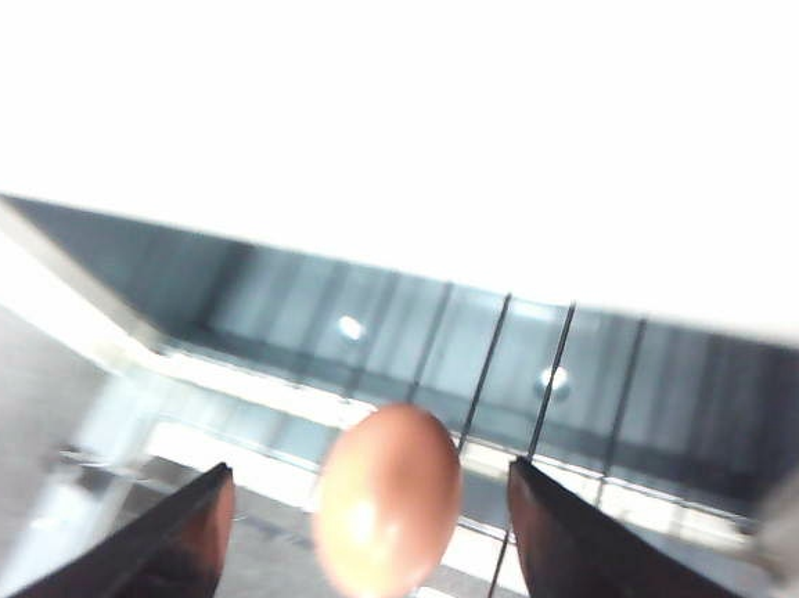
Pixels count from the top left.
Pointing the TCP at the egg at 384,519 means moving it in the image down.
